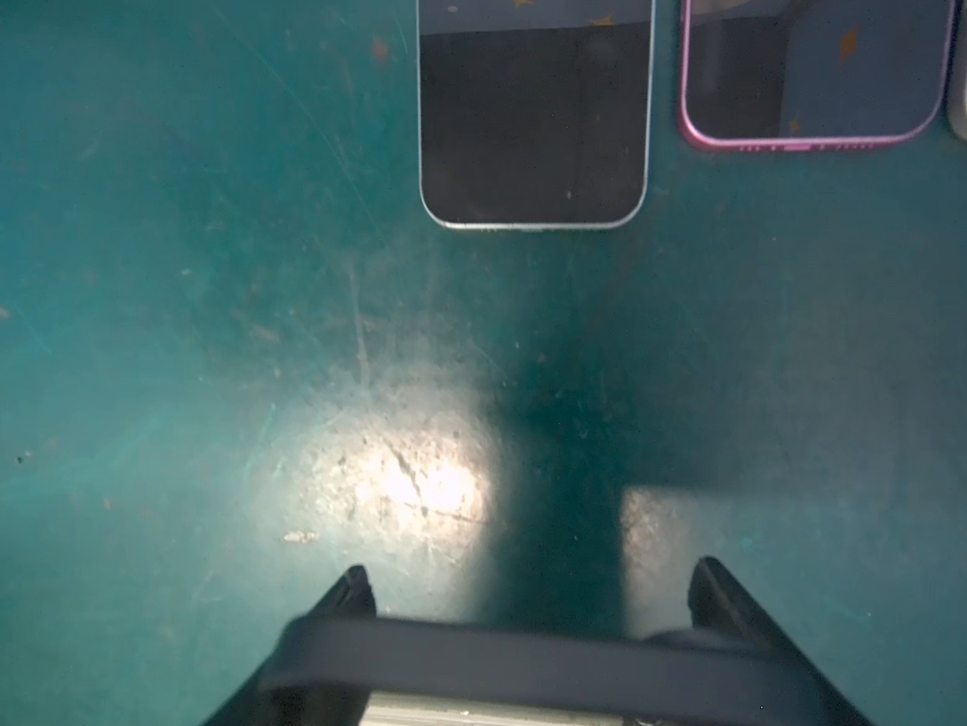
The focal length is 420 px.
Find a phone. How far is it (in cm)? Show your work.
Location: (533, 71)
Edges: (419, 114), (649, 114)
Size in the image = 649 − 419 = 230 px
Physical size ≈ 7.1 cm
Depth = focal length × physical size / size in the image = 420 × 7.1 / 230 = 13.0 cm
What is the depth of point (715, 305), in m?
0.14
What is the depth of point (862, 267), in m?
0.13
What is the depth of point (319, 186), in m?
0.14
